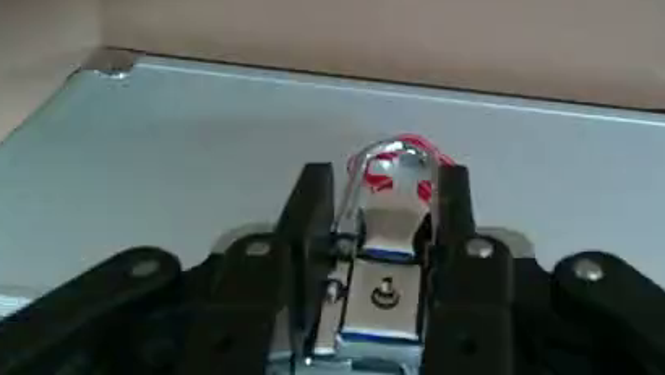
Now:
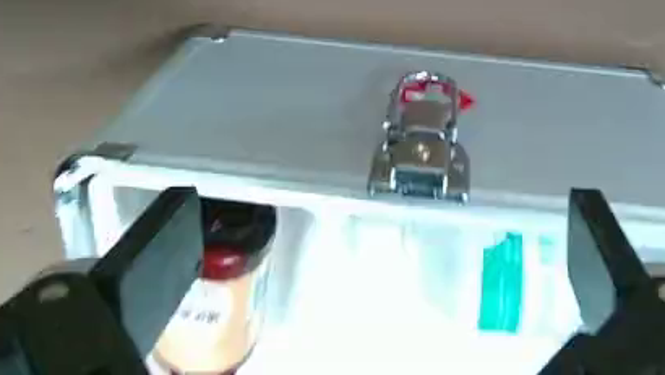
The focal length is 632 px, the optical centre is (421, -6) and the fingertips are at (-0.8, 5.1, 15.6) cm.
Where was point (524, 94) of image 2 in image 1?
[530, 159]
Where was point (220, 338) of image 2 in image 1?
out of view
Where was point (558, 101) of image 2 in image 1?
[578, 169]
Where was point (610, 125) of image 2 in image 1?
[655, 210]
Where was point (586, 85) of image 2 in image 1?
[614, 140]
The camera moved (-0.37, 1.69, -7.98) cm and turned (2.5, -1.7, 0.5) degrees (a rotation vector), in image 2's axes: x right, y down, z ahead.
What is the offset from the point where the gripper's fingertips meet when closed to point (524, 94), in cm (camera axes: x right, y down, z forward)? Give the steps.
Same point in image 1: (530, 159)
Lens distortion: small
Corrected for the turn = (530, 159) rotated by (-2.5, 1.7, -0.5) degrees = (552, 189)
Shift in y = 189 - 94 = 95 px
Pixels from centre = 189 - (-6) = 195 px
Depth = (focal length * move down - pixels from centre * move ahead) / shift = (632 * 1.69 - 195 * (-7.98)) / 95 = (1068.08 - (-1556.1)) / 95 = 2624.18 / 95 = 27.6 cm
Right of the camera = (x - centre x) * depth / focal length = (524 - 421) * 27.6 / 632 = 4.5 cm
Down from the camera = (y - centre y) * depth / focal length = (94 - (-6)) * 27.6 / 632 = 4.4 cm
Offset = (right, down, depth) - fingertips = (4.5, 4.4, 27.6) - (-0.8, 5.1, 15.6) = (5.3, -0.7, 12.0) cm
Is that point where the fingertips would close? no
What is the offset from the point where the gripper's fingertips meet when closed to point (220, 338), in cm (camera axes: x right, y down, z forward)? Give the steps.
Same point in image 1: out of view, so can't triangulate
Depth by eye ~ 23.3 cm
Right of the camera = (x - centre x) * depth / focal length = (220 - 421) * 23.3 / 632 = -7.4 cm
Down from the camera = (y - centre y) * depth / focal length = (338 - (-6)) * 23.3 / 632 = 12.7 cm
Offset = (right, down, depth) - fingertips = (-7.4, 12.7, 23.3) - (-0.8, 5.1, 15.6) = (-6.6, 7.6, 7.7) cm
Is that point where the fingertips would close? no
